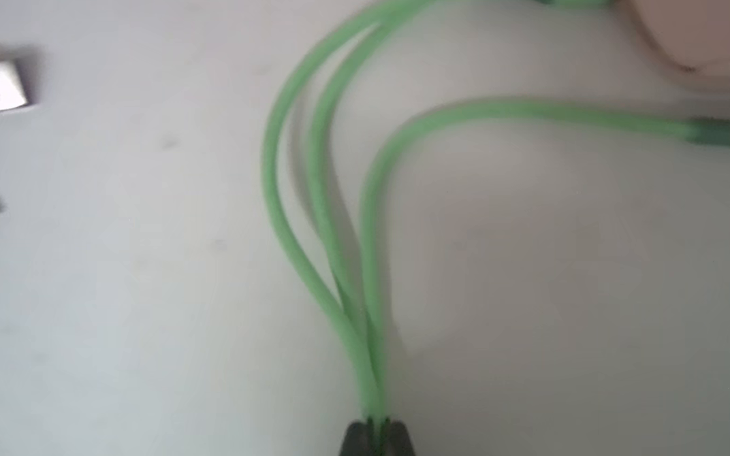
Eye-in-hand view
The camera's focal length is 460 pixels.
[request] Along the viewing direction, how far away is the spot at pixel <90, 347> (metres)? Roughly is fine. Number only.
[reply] 0.11
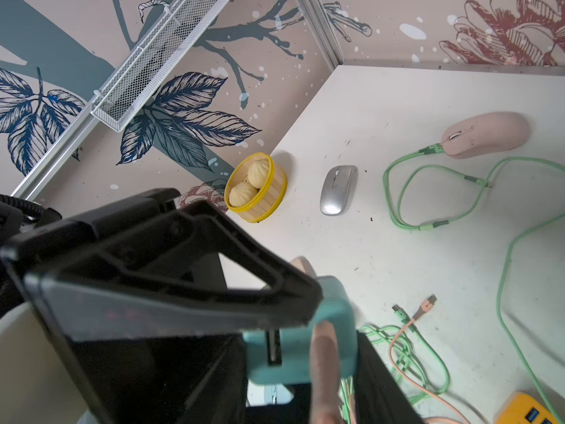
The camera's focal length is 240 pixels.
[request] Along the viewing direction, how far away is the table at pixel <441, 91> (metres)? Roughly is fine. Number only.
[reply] 0.45
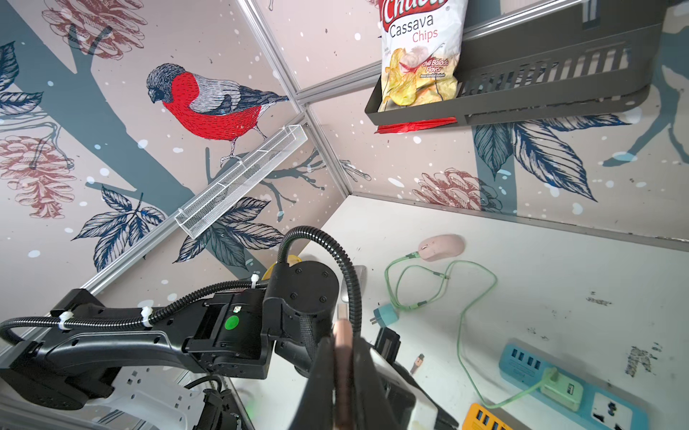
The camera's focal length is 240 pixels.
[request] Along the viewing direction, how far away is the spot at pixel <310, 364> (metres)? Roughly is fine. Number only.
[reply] 0.26
